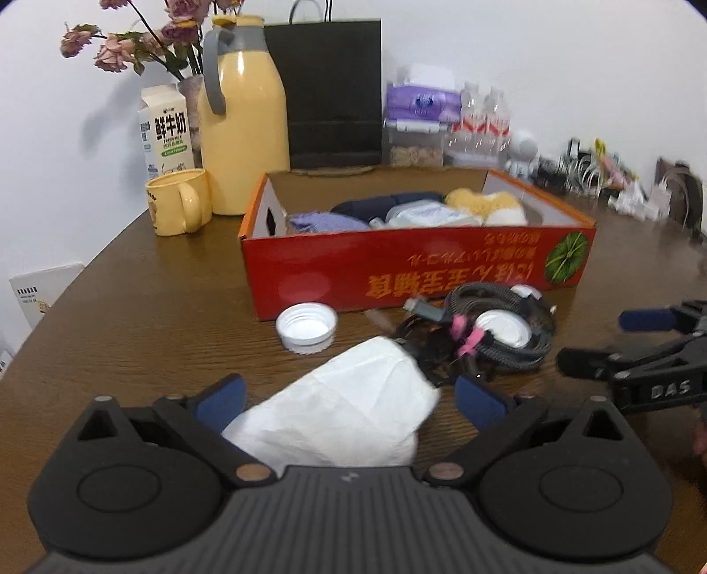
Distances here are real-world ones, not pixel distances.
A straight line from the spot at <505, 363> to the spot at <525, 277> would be 11.9 cm long.
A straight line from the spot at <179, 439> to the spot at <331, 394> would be 10.2 cm long.
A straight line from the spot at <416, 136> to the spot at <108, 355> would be 57.1 cm long.
